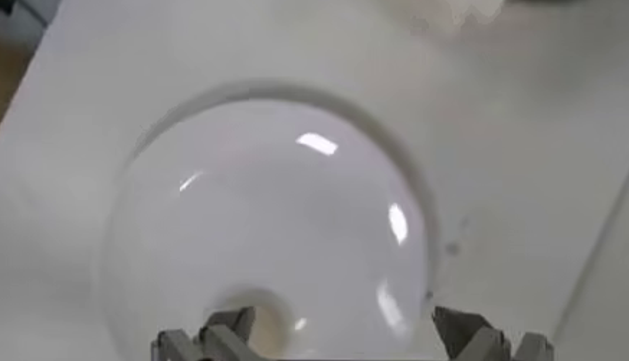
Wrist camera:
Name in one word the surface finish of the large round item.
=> Glossy
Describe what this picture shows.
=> A shiny, round white dish sits on a pale surface, with the dark jaws of an open gripper at the bottom edge of the view.
Roughly how far is the plate at (262, 213) from the surface at (13, 284) in the actual scene?
=> about 241mm
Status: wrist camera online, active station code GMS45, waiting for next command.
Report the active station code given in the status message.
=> The active station code is GMS45.
How much distance separates the camera from the plate at (262, 213)?
=> about 461mm
How far off is the surface at (258, 202) from whoever took this picture?
=> about 460mm
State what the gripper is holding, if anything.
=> The gripper does not appear to be holding anything.
